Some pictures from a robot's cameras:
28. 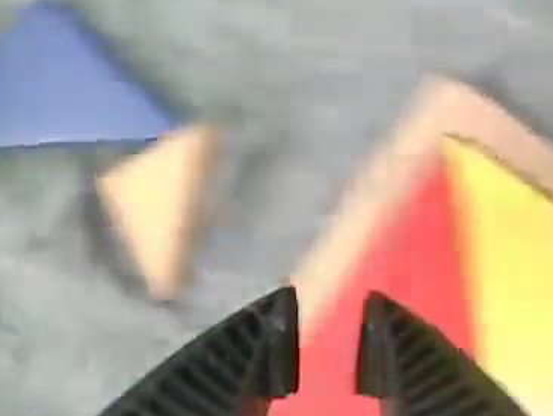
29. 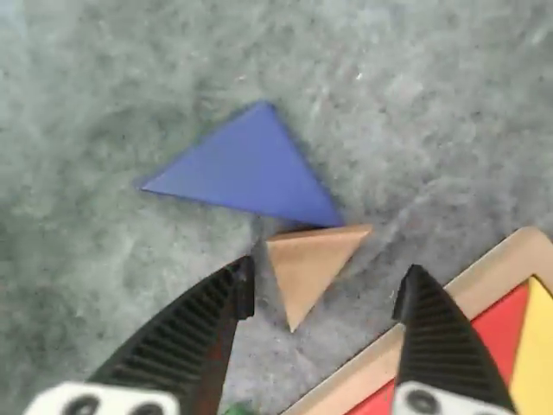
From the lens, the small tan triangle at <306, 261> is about 0.124 meters away.
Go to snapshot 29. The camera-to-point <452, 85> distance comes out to 0.121 meters.
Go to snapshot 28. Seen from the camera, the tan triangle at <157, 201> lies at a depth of 0.167 meters.
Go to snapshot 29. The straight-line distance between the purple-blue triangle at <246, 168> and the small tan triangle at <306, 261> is 0.035 meters.
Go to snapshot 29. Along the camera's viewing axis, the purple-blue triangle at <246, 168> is 0.118 meters out.
